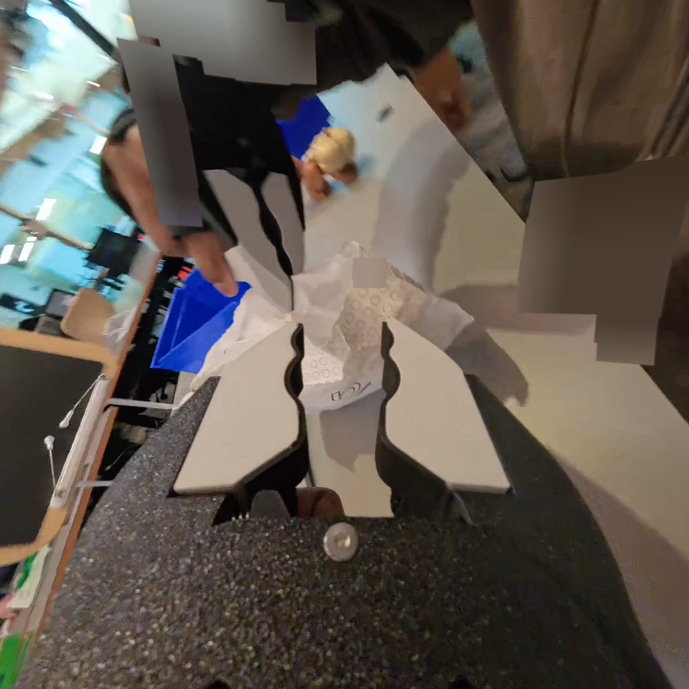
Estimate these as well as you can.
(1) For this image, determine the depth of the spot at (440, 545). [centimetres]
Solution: 4.9
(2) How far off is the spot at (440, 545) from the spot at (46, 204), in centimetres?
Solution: 753.2
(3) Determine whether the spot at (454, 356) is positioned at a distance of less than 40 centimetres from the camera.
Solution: yes
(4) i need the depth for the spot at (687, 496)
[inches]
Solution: 6.5
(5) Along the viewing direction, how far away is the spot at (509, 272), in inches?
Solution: 11.2
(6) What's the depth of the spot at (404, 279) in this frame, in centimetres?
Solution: 18.5
